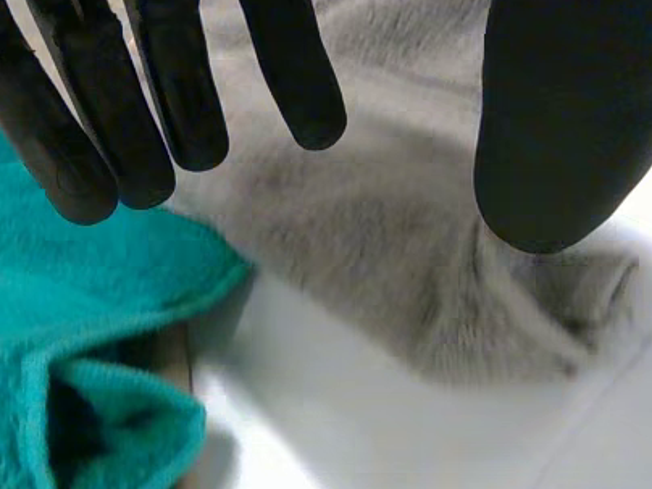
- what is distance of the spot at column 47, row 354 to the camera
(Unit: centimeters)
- 14.4 centimeters.
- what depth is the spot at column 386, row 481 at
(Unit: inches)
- 5.4 inches.
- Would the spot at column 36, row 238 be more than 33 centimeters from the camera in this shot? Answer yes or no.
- No.
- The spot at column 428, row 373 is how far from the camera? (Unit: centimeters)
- 14.7 centimeters.
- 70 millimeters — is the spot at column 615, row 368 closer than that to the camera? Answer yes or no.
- No.
